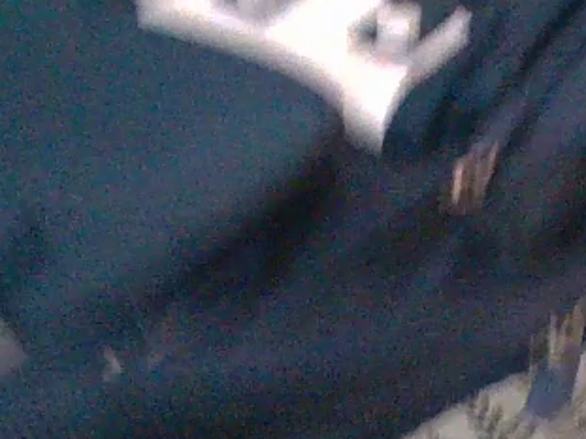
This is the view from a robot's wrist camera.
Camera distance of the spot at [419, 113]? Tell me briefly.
I'd estimate 19.7 cm.
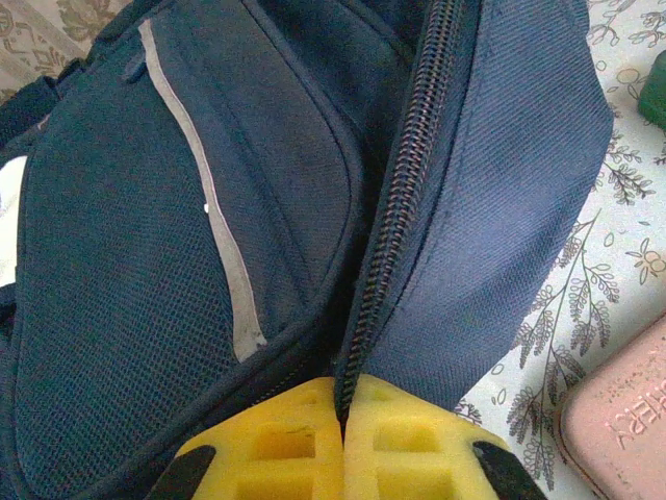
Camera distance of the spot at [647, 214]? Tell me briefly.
I'd estimate 16.3 cm.
